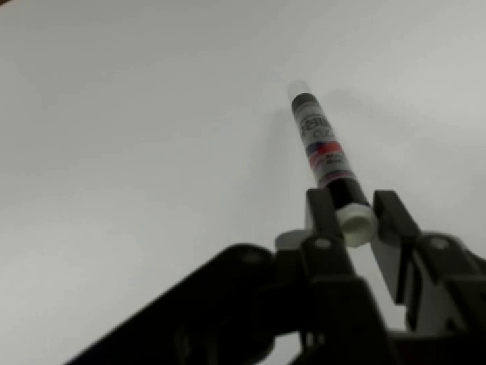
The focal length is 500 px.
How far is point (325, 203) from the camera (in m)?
0.16
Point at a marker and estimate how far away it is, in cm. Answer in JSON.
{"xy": [327, 159], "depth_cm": 20.2}
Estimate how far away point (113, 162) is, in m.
0.34
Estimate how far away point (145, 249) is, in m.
0.32
